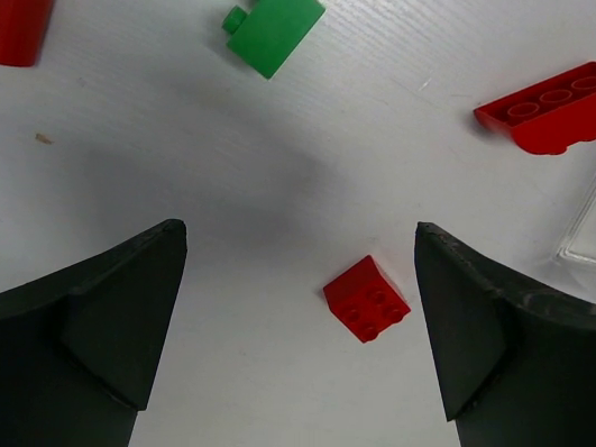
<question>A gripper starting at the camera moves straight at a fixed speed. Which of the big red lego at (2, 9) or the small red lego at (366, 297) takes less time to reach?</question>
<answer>the big red lego</answer>
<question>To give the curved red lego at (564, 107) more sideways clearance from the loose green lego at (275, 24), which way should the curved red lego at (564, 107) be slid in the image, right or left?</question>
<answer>right</answer>
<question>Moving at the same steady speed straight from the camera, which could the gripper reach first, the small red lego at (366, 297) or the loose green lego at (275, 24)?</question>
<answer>the loose green lego</answer>
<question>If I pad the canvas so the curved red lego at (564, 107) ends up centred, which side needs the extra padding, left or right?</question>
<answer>right</answer>
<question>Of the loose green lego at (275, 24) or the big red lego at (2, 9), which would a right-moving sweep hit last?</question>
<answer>the loose green lego</answer>
